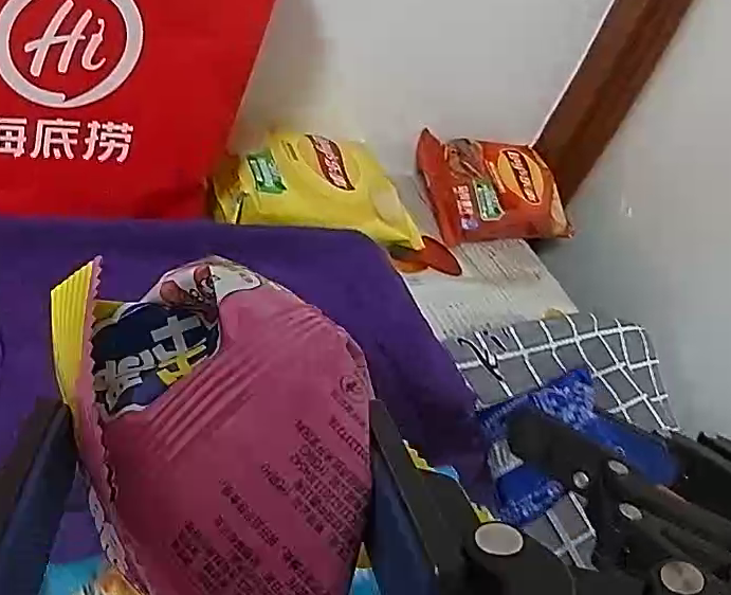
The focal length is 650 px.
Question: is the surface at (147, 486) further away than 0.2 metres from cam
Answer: No

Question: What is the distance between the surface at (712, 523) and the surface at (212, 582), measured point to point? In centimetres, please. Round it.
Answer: Around 15 centimetres

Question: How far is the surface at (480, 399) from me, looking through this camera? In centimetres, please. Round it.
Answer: Around 47 centimetres

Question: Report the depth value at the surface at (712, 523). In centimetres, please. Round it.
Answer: Around 17 centimetres

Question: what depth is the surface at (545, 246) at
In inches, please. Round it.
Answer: Around 32 inches

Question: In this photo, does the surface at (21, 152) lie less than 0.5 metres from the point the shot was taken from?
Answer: Yes

